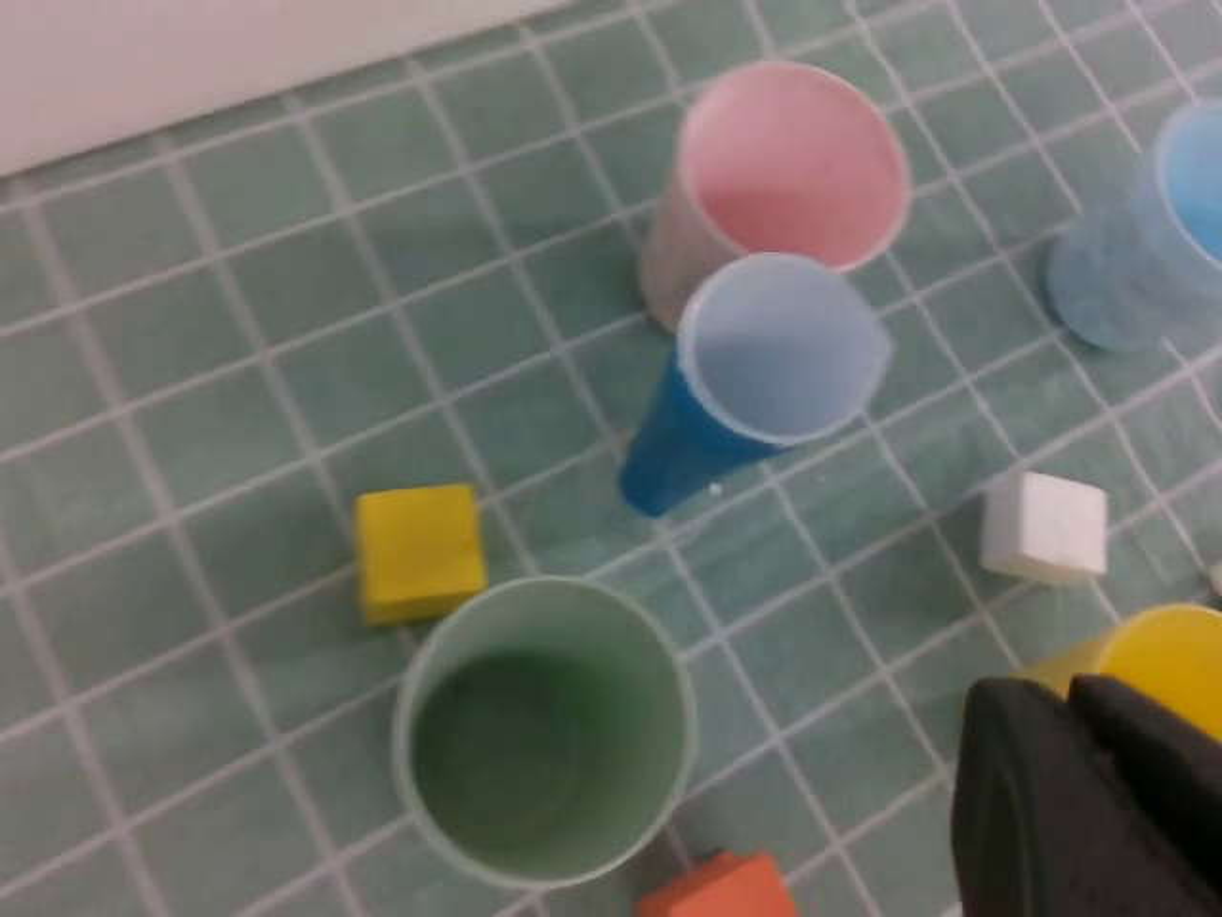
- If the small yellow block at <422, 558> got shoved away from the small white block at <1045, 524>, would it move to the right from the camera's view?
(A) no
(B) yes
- A
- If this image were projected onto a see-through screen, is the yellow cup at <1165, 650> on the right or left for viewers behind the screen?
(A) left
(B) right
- A
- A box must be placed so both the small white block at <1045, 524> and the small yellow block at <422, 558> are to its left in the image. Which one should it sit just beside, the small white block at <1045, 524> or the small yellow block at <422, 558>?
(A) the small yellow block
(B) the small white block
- B
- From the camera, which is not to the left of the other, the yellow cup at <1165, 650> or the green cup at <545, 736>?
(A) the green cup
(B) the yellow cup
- B
